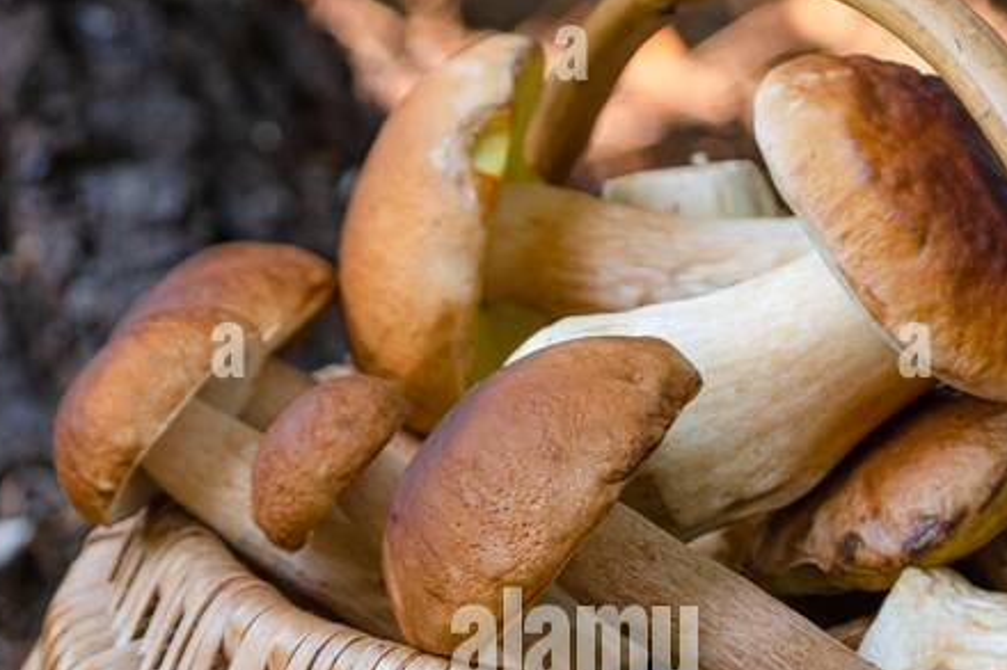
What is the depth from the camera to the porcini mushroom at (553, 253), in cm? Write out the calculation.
Edge pixels: (415, 428), (782, 255)
Physical span across the view ≈ 8.0 cm
Span in the image = √((782 − 415)² + (428 − 255)²) = 406 px
Focal length ≈ 7070 px
Depth = focal length × physical span ÷ span in the image = 7070 × 8.0 ÷ 406 = 139.3 cm
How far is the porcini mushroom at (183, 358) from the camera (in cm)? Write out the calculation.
Edge pixels: (68, 503), (317, 254)
Physical span across the view ≈ 6.9 cm
Span in the image = √((317 − 68)² + (503 − 254)²) = 352 px
Depth = focal length × physical span ÷ span in the image = 7070 × 6.9 ÷ 352 = 138.6 cm
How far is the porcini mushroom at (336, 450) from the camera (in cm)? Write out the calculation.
Edge pixels: (385, 381), (260, 532)
Physical span across the view ≈ 3.7 cm
Span in the image = √((385 − 260)² + (532 − 381)²) = 196 px
Depth = focal length × physical span ÷ span in the image = 7070 × 3.7 ÷ 196 = 133.5 cm
